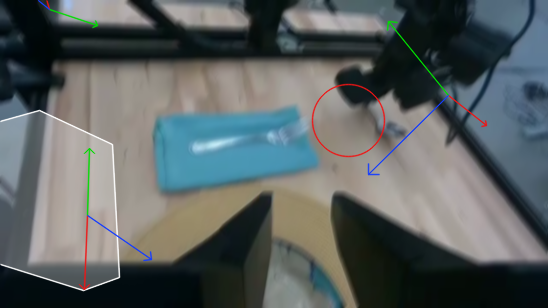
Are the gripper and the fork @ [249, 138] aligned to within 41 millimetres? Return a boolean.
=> False
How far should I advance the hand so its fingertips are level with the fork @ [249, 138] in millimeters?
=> 323
